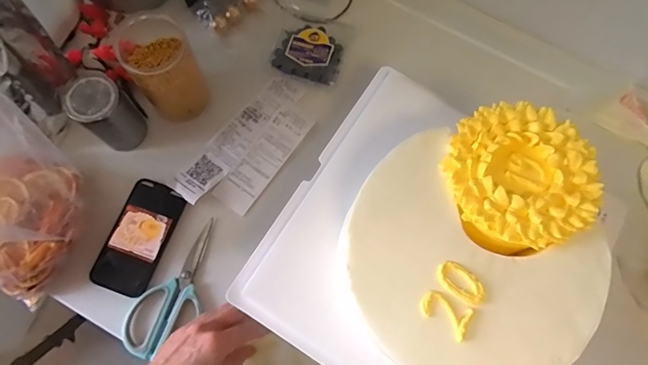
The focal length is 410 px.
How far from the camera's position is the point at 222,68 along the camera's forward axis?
63.1cm

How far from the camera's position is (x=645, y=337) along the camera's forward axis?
57.5 centimetres

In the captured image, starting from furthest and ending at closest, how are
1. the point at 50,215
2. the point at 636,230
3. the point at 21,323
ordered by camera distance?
the point at 21,323 > the point at 636,230 > the point at 50,215

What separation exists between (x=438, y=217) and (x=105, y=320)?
0.471 metres

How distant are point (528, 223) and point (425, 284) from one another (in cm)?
9.9

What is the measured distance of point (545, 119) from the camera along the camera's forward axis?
14.61 inches

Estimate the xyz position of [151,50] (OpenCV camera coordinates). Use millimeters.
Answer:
(-229, -176, 549)

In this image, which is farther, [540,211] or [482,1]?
[482,1]

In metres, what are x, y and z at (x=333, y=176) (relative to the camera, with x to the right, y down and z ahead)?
(0.011, -0.006, 0.443)

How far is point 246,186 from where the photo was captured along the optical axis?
582 millimetres

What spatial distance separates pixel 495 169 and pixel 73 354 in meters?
1.359

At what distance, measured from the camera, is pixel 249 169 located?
587mm

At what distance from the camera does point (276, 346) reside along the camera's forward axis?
1.637 feet

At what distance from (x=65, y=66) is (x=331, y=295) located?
507mm

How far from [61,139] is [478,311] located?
585 mm

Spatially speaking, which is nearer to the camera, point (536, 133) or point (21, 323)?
point (536, 133)

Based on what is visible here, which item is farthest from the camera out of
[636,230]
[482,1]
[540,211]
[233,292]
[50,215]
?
[482,1]

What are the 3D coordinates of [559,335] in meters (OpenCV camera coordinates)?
(0.182, 0.118, 0.319)

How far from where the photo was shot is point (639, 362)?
22.89 inches

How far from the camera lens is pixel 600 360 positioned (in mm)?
611

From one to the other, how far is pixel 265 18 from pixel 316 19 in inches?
3.21

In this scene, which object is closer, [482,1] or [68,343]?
[482,1]

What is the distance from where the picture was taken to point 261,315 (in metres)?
0.410
